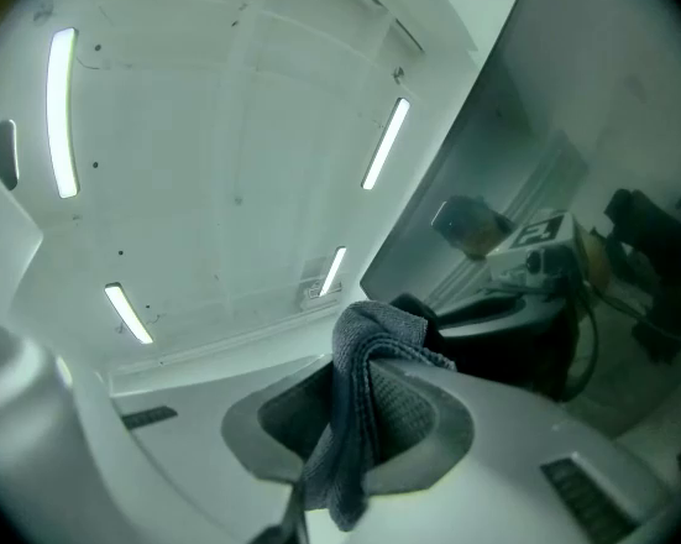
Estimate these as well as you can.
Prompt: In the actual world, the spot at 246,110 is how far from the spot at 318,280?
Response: Straight-line distance, the spot at 246,110 to the spot at 318,280: 10.5 ft.

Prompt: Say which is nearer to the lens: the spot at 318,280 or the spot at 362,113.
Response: Between the spot at 318,280 and the spot at 362,113, the one that comes first in depth is the spot at 362,113.

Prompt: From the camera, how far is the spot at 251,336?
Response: By my estimate, the spot at 251,336 is 10.7 ft from the camera.

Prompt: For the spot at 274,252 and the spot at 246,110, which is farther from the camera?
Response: Seen from the camera, of the spot at 274,252 and the spot at 246,110 the further one is the spot at 274,252.

